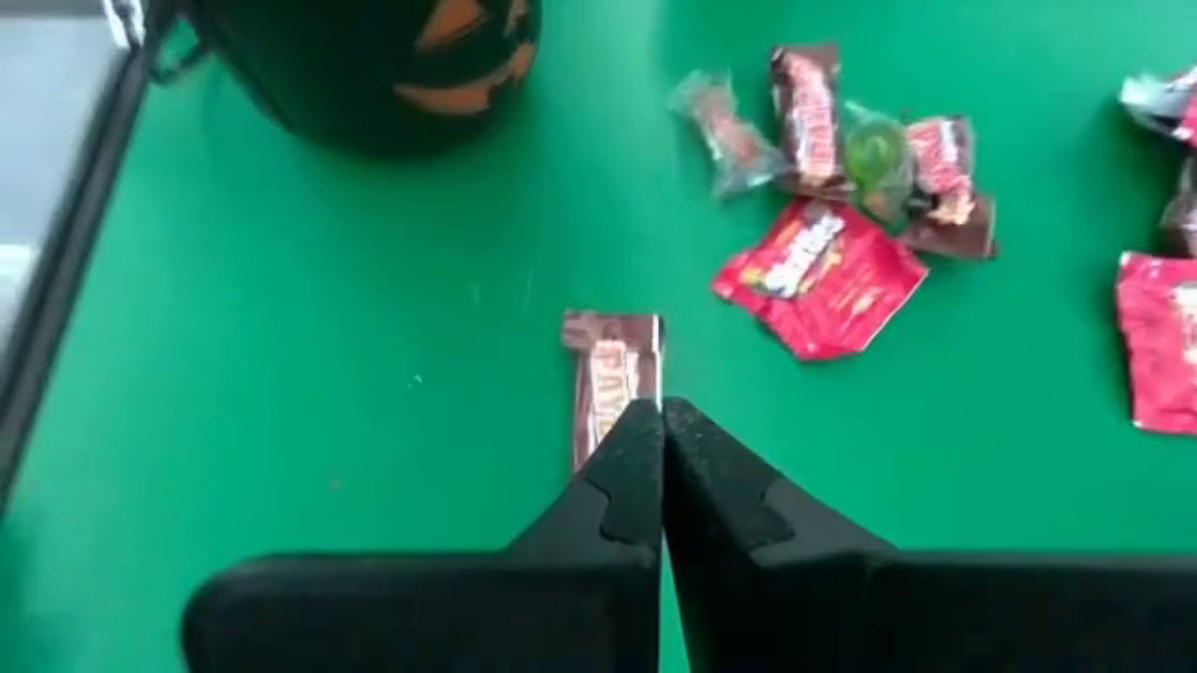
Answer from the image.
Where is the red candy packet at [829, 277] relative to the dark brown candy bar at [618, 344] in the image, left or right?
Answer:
right
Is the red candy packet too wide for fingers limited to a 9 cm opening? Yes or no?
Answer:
no
